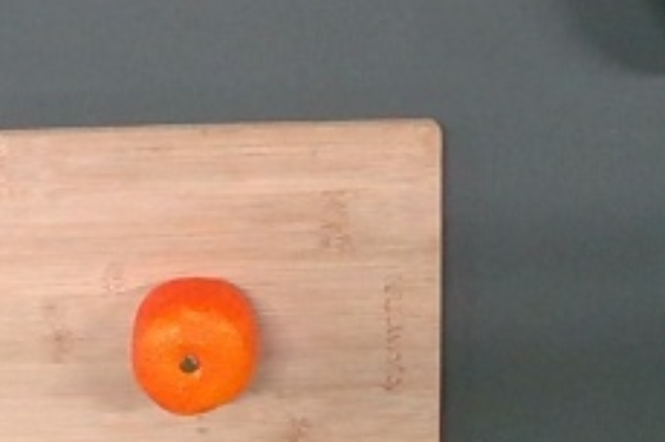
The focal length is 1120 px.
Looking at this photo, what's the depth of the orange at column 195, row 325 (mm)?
The z-distance from the camera to the orange at column 195, row 325 is 567 millimetres.
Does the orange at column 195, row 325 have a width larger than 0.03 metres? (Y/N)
Y.
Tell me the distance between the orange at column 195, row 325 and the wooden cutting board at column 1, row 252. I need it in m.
As the crow flies, the orange at column 195, row 325 to the wooden cutting board at column 1, row 252 is 0.123 metres.
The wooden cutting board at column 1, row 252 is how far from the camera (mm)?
The wooden cutting board at column 1, row 252 has a depth from the camera of 618 millimetres.
